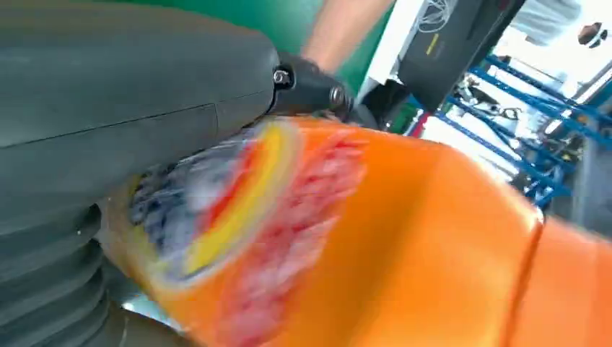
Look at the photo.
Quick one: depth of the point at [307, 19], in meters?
0.477 m.
